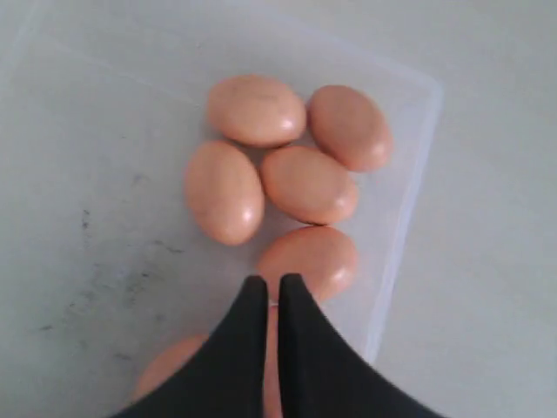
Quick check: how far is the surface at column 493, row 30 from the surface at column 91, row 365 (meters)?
~0.343 meters
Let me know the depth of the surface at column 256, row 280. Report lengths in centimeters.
~11.3 centimeters
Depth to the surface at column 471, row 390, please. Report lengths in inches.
~10.5 inches
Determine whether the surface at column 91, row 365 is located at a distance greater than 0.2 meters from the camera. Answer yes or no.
yes
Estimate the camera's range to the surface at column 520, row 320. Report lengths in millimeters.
~277 millimeters
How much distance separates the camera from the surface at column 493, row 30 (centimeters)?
~31.3 centimeters
